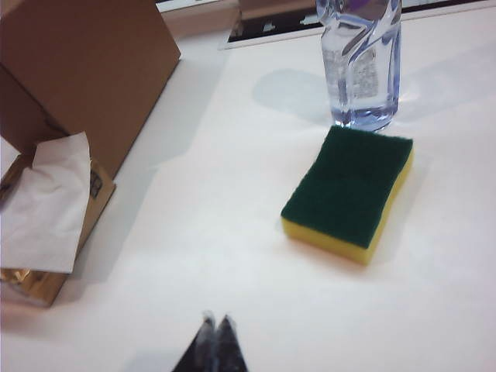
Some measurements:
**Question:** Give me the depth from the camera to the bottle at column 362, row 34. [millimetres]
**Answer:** About 258 millimetres from the camera.

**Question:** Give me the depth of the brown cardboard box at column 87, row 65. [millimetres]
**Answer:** About 357 millimetres from the camera.

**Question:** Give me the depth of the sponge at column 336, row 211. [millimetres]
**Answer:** About 261 millimetres from the camera.

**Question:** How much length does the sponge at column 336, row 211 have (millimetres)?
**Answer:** My estimate is 105 millimetres.

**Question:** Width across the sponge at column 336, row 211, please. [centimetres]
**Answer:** Close to 6.7 centimetres.

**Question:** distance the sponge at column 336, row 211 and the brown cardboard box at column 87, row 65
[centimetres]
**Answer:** Somewhere around 28.5 centimetres.

